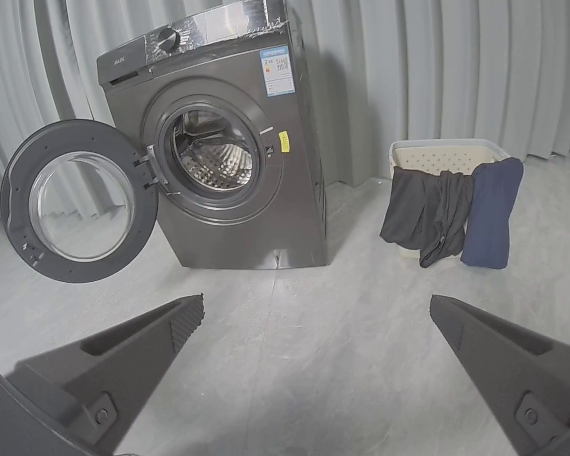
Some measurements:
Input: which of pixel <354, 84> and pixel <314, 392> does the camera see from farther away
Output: pixel <354, 84>
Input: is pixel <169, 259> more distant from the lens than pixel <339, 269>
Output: Yep.
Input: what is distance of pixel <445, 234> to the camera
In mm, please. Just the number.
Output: 604
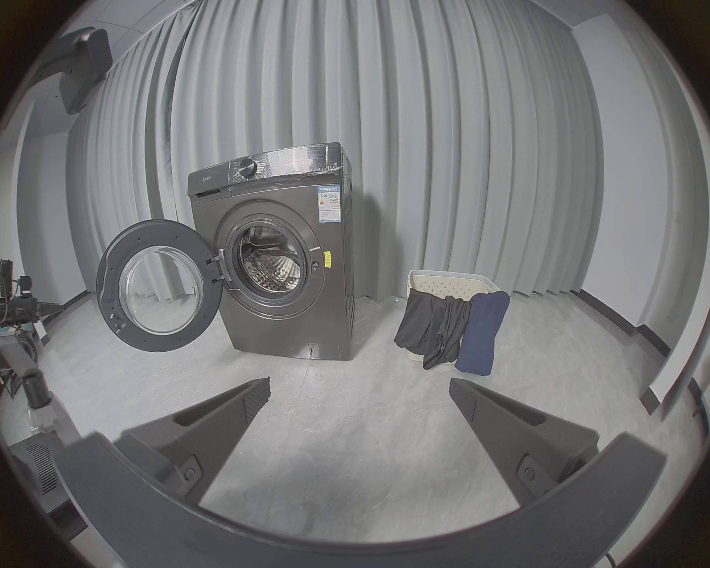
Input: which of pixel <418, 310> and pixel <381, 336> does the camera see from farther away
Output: pixel <381, 336>
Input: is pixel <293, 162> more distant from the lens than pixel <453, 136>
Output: Nope.
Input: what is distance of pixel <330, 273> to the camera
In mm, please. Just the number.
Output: 644
